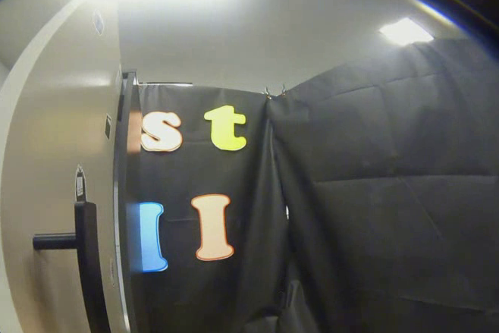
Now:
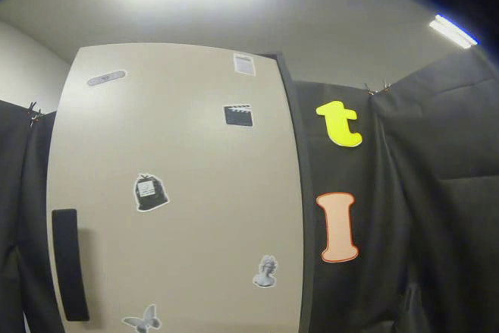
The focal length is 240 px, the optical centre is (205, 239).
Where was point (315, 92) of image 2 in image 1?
[209, 97]
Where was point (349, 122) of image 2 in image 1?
[236, 126]
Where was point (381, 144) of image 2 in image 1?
[267, 147]
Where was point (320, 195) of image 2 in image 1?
[195, 197]
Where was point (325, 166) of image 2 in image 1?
[203, 169]
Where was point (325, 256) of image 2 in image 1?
[199, 254]
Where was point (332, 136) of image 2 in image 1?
[215, 140]
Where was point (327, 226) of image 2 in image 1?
[201, 226]
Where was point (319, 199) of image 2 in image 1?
[194, 201]
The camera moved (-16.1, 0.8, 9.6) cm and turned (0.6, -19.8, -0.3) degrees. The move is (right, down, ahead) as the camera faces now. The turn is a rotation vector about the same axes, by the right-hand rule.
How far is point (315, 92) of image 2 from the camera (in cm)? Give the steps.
In image 1: (209, 97)
Lens distortion: too large to triangulate
Depth by eye ≈ 85.6 cm
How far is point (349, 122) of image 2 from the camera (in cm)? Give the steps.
In image 1: (236, 126)
Lens distortion: too large to triangulate
Depth by eye ≈ 83.6 cm
